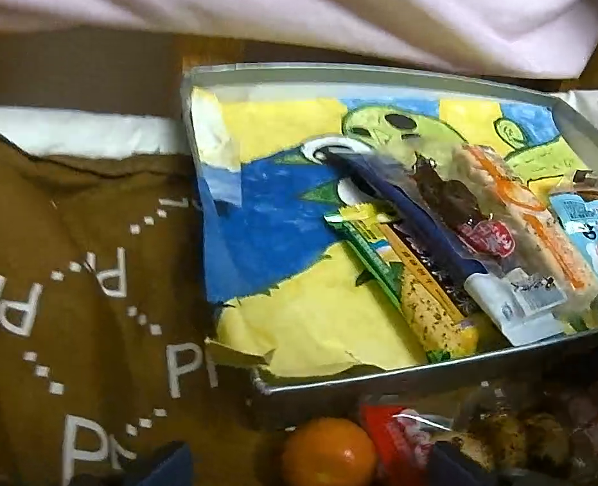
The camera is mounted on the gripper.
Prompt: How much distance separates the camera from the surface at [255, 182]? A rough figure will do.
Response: 28 centimeters

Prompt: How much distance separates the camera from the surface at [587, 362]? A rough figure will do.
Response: 19 centimeters

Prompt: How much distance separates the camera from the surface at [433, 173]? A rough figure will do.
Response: 27 centimeters

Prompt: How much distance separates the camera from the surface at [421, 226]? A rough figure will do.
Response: 24 centimeters

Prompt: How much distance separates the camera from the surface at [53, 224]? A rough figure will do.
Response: 20 centimeters

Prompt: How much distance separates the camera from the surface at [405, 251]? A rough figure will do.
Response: 23 centimeters

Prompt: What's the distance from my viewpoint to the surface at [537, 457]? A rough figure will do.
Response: 16 centimeters

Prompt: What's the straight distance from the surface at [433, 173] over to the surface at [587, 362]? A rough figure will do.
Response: 13 centimeters

